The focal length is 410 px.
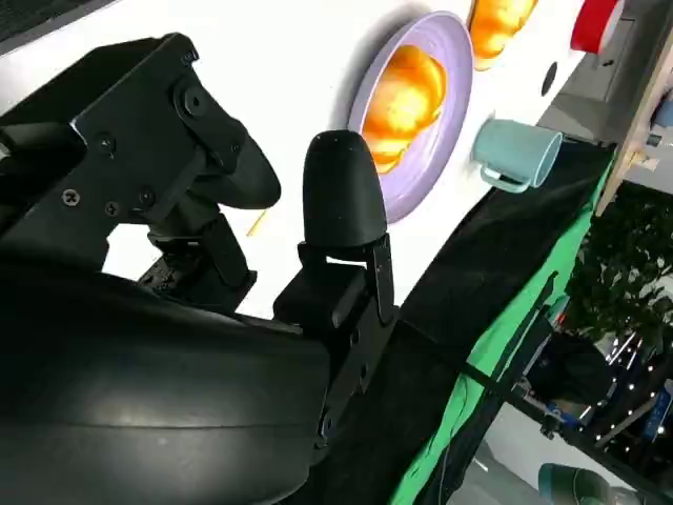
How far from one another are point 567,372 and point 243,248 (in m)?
3.108

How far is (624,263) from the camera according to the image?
3.600 m

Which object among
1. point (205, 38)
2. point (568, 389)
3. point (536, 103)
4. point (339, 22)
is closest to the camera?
point (205, 38)

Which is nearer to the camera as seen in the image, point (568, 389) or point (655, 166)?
point (655, 166)

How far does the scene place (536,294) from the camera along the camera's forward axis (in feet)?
3.326

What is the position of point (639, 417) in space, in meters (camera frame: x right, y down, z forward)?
(3.760, 1.998, 5.058)

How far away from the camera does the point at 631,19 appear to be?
5.120ft

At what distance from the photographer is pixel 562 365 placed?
111.68 inches

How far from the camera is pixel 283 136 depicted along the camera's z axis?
288 mm

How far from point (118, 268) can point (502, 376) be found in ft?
3.850

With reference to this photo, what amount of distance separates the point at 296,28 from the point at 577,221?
966mm

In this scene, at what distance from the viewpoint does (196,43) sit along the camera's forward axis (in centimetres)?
21.0

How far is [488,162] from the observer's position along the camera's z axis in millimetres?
571

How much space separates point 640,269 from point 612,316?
479mm

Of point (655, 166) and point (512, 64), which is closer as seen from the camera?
point (512, 64)

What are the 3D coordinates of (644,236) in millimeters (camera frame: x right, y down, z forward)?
(2667, -178, 3539)

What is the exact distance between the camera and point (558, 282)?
121.6 cm

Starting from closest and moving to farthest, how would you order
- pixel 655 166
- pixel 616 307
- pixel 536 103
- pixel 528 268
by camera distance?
pixel 536 103 < pixel 528 268 < pixel 655 166 < pixel 616 307

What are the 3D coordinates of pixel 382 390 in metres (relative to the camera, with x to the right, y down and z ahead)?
(0.095, 0.282, 0.862)

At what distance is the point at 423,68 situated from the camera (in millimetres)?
328

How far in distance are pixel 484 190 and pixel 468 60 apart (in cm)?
32.7

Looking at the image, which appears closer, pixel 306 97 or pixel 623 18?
pixel 306 97

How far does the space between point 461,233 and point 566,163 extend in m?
0.328
